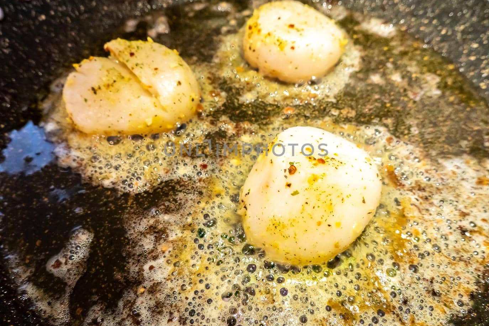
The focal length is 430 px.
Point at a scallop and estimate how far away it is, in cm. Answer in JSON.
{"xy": [309, 196], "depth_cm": 12.1}
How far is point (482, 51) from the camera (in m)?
0.169
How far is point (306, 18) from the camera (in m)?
0.161
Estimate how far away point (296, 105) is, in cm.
16.5
